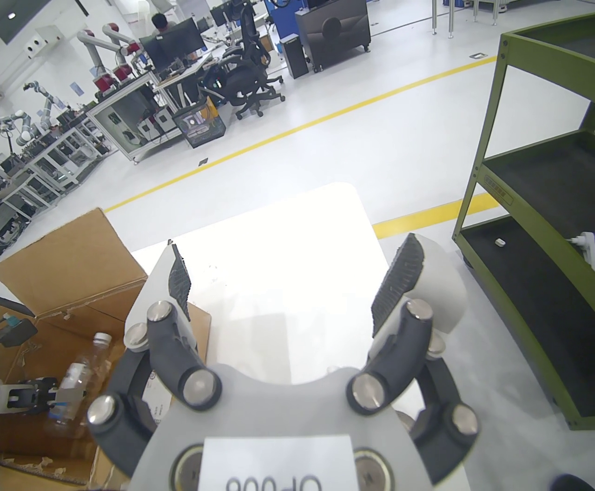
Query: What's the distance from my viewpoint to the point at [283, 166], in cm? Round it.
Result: about 182 cm
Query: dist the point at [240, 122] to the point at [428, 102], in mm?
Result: about 2080 mm
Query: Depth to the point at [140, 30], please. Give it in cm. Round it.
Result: about 429 cm
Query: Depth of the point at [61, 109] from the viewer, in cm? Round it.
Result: about 426 cm
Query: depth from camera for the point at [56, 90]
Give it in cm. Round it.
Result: about 425 cm
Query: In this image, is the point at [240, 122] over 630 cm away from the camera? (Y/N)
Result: N
